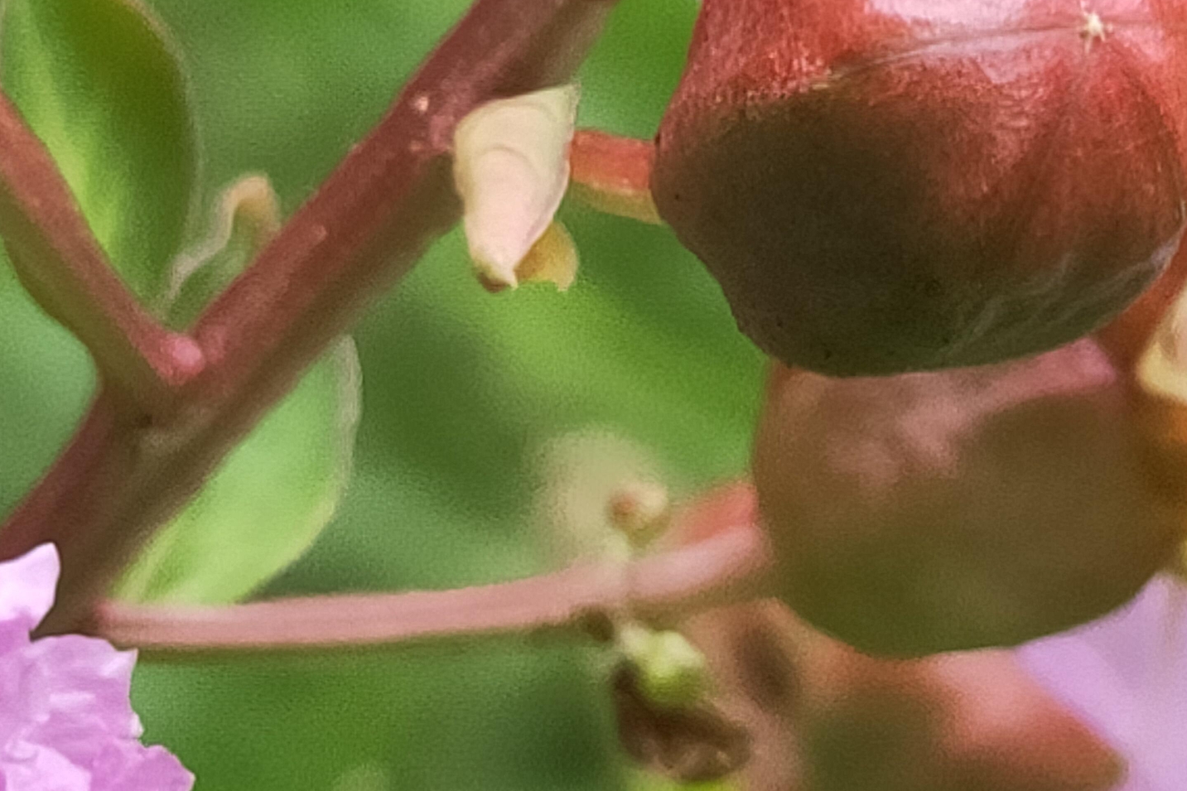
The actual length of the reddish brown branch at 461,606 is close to 13 millimeters.
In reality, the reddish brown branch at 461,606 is 1 millimeter wide.
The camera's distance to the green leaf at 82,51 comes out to 61 millimeters.
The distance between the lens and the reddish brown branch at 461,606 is 63 millimeters.
